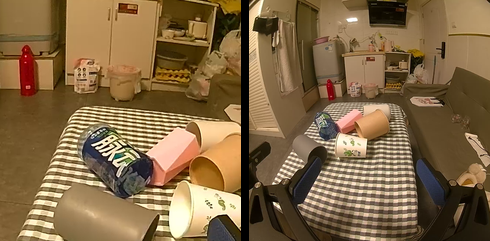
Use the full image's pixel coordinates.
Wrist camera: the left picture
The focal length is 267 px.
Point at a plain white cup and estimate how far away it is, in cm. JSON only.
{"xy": [216, 132], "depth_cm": 42.3}
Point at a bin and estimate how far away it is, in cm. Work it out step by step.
Pixel: (124, 82)
Opposite edges: (124, 65), (124, 101)
Apparent span = 101 - 65 = 36 px
Actual span ≈ 26.6 cm
Distance = focal length × actual span / apparent span = 267 × 26.6 / 36 = 197.3 cm
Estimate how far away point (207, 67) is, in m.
1.98
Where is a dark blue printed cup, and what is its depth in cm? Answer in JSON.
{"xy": [116, 160], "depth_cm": 35.0}
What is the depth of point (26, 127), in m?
1.58
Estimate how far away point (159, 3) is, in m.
1.82
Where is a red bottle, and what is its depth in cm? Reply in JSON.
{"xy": [27, 69], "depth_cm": 191.4}
